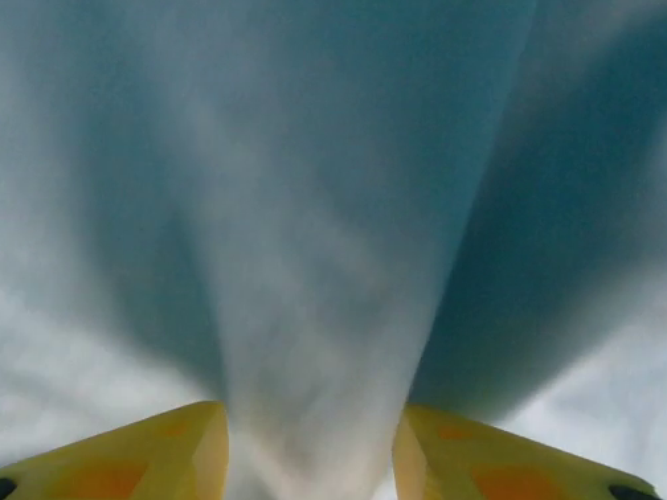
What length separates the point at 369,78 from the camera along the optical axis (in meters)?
0.072

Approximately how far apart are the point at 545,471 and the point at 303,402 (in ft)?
0.188

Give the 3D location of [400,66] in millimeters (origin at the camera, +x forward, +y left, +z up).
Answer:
(71, -9, 25)

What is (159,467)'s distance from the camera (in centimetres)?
6.7

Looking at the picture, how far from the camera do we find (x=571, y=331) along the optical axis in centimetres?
11.1

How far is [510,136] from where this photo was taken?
8.0cm

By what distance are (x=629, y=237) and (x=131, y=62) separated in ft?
0.292

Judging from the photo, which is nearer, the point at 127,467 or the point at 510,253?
the point at 127,467

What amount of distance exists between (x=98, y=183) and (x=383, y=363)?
66 mm

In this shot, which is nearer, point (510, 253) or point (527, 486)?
point (527, 486)

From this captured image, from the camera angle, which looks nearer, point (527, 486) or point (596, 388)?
point (527, 486)

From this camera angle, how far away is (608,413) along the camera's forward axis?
5.22 inches

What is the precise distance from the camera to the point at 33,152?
0.235 feet

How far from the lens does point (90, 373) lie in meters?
0.100

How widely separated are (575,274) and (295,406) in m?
0.064

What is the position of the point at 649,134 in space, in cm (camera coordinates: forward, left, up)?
(8.3, -5.0, 1.8)

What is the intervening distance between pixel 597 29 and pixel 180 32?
0.186 ft

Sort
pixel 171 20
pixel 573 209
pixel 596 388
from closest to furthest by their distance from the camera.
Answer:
pixel 171 20 → pixel 573 209 → pixel 596 388

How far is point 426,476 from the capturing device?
0.235 feet

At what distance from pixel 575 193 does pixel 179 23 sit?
6.8 centimetres

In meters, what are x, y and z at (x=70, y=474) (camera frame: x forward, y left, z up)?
(0.065, 0.034, -0.029)

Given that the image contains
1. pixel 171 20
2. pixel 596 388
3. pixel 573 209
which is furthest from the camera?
pixel 596 388

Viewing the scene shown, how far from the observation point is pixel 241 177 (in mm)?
79
